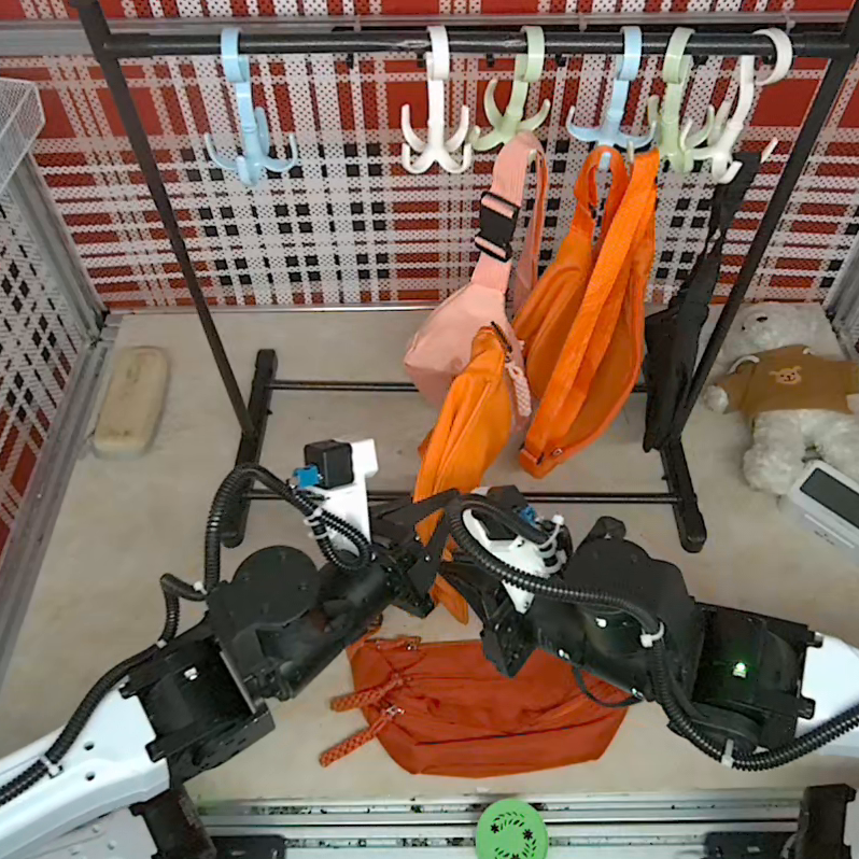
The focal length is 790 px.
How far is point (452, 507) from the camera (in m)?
0.656
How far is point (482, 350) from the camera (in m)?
0.695
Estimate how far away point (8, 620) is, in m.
0.941
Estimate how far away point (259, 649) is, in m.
0.513
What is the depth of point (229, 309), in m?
1.278
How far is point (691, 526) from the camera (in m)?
0.969
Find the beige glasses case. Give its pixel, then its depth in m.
(135, 395), 1.089 m
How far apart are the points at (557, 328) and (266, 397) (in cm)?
44.8
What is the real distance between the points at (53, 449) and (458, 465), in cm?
74.1
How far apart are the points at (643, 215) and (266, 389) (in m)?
0.587
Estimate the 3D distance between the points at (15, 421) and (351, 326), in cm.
50.5
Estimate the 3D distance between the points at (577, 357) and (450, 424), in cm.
24.9
